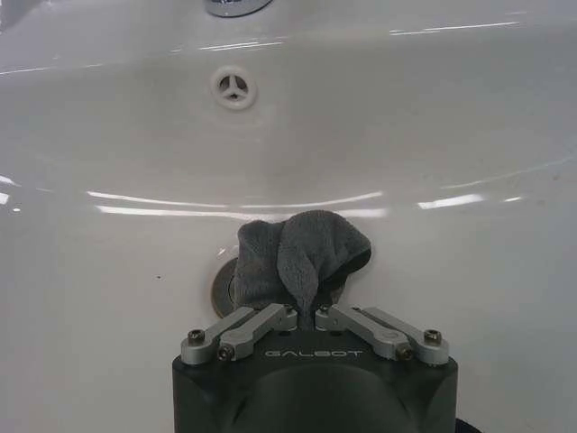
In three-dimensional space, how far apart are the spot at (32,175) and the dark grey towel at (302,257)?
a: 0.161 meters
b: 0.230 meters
b
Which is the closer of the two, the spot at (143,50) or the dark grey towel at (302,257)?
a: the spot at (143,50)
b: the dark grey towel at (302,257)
b
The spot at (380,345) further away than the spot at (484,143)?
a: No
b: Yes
a
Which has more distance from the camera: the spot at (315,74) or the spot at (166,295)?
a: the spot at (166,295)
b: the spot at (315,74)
a
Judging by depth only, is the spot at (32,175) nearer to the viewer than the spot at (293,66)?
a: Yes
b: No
b
